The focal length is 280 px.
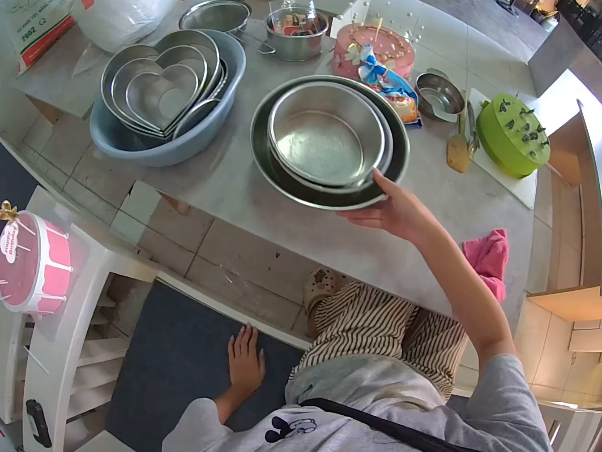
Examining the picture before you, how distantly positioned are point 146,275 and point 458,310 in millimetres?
623

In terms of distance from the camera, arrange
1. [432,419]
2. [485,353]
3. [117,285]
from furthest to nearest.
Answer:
[117,285] → [485,353] → [432,419]

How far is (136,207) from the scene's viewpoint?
0.925m

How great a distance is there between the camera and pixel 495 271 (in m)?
0.398

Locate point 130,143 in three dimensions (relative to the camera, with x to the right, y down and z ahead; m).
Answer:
(-0.330, -0.160, 0.442)

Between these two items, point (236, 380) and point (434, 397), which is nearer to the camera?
point (434, 397)

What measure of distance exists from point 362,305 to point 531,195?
1.648 ft

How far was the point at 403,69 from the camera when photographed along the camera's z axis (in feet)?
1.609

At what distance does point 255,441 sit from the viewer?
0.635 ft

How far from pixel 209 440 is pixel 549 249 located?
1635mm

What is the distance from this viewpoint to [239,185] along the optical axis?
468mm

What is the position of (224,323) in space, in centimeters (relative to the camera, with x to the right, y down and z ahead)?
(-17.4, 22.1, 58.3)

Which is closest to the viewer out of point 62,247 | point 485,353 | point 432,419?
point 432,419

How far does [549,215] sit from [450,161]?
4.274 ft

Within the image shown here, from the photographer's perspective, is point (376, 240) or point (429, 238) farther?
point (376, 240)

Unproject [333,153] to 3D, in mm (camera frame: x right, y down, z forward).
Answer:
(54, -122, 451)

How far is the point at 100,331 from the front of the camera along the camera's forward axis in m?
0.763

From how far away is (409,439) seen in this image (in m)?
0.178

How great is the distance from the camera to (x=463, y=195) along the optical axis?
49.1cm

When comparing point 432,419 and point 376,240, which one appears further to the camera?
point 376,240

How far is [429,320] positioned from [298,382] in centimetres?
30.5

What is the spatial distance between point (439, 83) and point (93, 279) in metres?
0.802

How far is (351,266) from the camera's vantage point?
0.436 m
